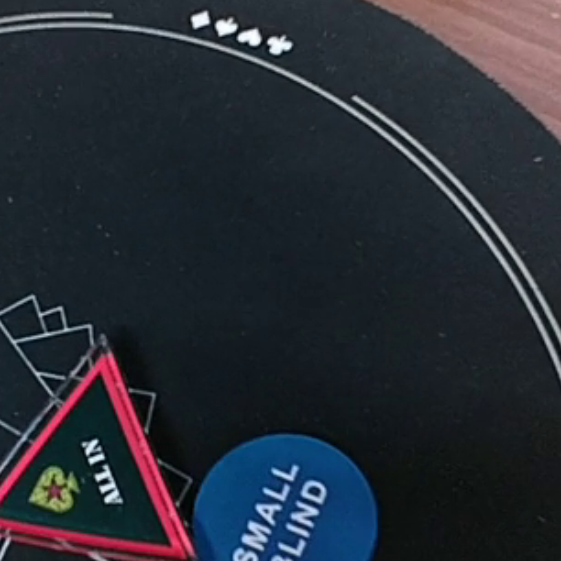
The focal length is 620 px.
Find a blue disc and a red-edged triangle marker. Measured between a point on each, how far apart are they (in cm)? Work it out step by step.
Blue disc: pixel (286, 510), depth ~ 15.9 cm
Red-edged triangle marker: pixel (87, 492), depth ~ 15.8 cm
Gap across the image ~ 5.4 cm
Depth gap = 15.9 - 15.8 = 0.1 cm
Total distance = sqrt(gap across the image**2 + depth gap**2) = sqrt(5.4**2 + 0.1**2) = 5.4 cm
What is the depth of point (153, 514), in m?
0.157
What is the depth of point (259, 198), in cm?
19.3
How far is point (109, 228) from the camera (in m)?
0.188
